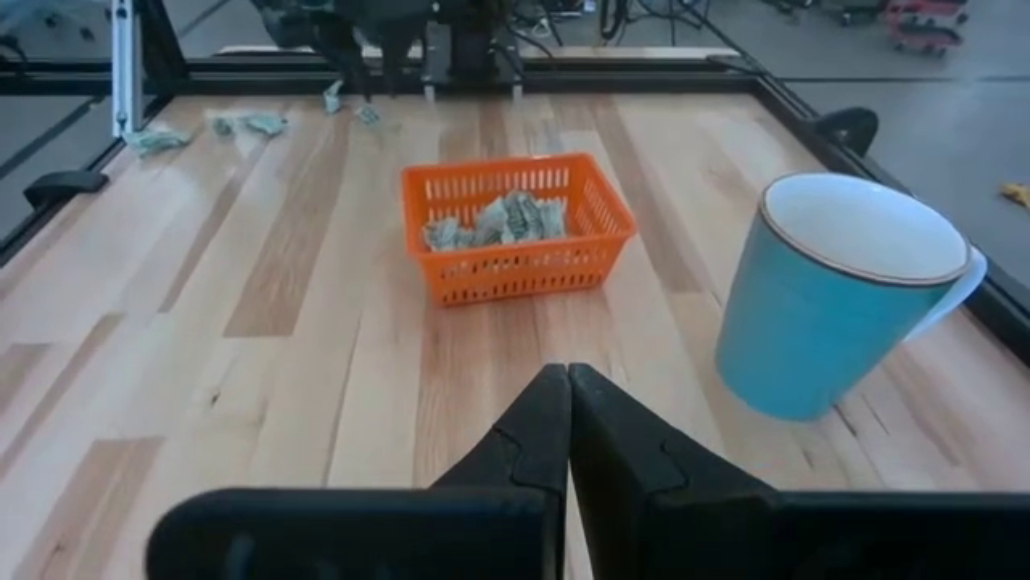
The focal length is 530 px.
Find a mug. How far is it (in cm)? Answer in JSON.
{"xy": [860, 265], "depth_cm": 23.1}
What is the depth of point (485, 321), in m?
0.361
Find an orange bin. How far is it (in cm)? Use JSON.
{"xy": [491, 273], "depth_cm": 35.0}
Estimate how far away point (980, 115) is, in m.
2.711
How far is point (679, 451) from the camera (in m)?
0.068
